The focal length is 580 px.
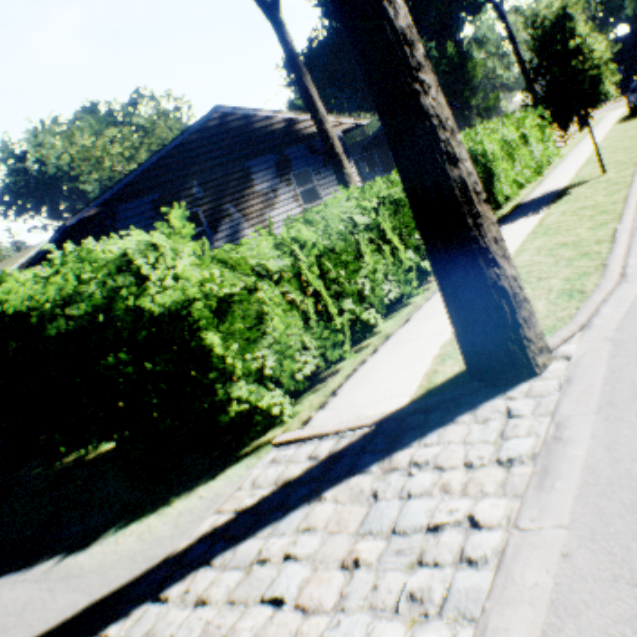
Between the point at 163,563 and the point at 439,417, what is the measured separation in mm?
2812

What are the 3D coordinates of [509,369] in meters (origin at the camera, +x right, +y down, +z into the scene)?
(1.92, 0.49, 5.68)

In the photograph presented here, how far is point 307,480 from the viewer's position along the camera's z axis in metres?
5.79

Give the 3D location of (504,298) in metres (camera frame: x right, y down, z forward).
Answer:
(1.85, -0.20, 5.56)

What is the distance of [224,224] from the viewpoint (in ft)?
71.9

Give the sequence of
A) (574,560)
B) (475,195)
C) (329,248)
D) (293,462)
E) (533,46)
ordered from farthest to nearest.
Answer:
(533,46), (329,248), (293,462), (475,195), (574,560)

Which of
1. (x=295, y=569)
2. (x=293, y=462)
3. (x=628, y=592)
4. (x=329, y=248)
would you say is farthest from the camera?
(x=329, y=248)

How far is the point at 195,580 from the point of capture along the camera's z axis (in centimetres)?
511

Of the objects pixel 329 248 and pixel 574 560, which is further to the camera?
pixel 329 248

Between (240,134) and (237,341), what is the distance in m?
17.0

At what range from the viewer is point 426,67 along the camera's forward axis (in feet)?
17.3

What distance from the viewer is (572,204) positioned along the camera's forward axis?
12.2 metres

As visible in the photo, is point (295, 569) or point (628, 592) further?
point (295, 569)

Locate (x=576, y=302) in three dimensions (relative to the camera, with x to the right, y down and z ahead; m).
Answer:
(3.19, -0.20, 6.82)

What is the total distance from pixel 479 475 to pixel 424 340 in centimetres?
350

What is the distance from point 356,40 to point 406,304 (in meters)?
6.00

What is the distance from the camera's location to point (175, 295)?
22.6 ft

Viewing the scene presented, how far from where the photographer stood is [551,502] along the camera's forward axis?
3.92m

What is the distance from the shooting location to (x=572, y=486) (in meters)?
3.96

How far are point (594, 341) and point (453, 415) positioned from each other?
172cm

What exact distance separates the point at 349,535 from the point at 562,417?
1.98 metres

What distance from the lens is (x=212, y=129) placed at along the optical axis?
21.6 metres

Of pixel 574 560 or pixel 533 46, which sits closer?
pixel 574 560
